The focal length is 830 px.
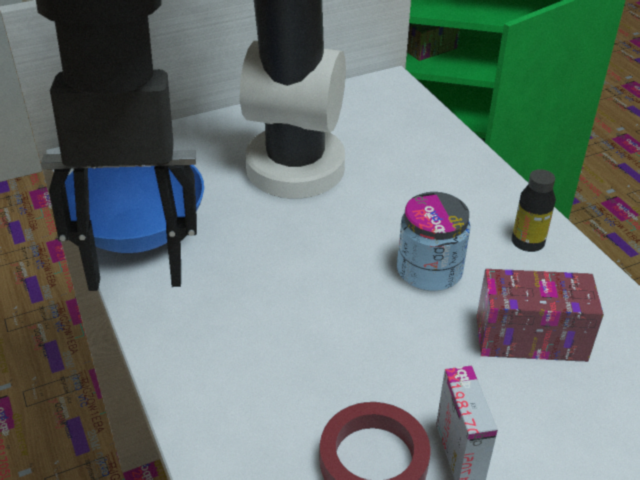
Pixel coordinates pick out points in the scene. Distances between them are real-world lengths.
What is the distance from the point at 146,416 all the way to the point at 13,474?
41.64 inches

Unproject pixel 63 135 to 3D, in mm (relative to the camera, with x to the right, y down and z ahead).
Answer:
(-182, -74, 593)

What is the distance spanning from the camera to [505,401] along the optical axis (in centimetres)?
88.1

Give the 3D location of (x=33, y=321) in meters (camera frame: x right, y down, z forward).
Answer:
(-0.720, 0.205, 2.098)

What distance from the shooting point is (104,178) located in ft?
3.649

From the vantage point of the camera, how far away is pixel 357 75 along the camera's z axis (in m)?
1.396

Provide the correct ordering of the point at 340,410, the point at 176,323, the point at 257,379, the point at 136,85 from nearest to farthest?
1. the point at 136,85
2. the point at 340,410
3. the point at 257,379
4. the point at 176,323

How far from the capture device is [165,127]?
599 mm

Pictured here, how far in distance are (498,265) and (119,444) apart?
0.998m

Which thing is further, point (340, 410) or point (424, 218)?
point (424, 218)

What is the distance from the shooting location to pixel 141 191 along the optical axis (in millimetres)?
1126

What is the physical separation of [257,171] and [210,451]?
16.86 inches

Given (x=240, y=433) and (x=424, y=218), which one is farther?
(x=424, y=218)

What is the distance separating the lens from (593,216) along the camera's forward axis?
2423 mm

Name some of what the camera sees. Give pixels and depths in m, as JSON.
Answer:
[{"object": "bottle", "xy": [534, 212], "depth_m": 1.018}, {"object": "box", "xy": [538, 315], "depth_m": 0.879}]

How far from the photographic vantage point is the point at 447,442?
820 millimetres

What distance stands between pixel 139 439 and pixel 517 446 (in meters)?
1.076

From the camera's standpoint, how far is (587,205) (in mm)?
2461
